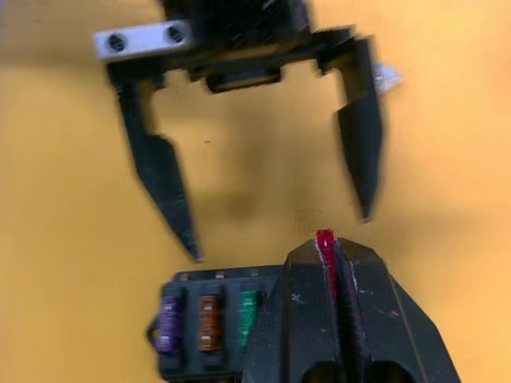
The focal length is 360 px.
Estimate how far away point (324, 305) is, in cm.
6.7
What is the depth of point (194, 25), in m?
0.117
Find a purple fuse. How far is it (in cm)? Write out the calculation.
Location: (170, 307)
Endpoints: (168, 354), (172, 297)
Size in pixels = √((172 - 168)² + (354 - 297)²) = 57 px
Physical size ≈ 2.2 cm
Distance = focal length · physical size / size in pixels = 360 · 2.2 / 57 = 13.9 cm
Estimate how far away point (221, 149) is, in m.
0.197
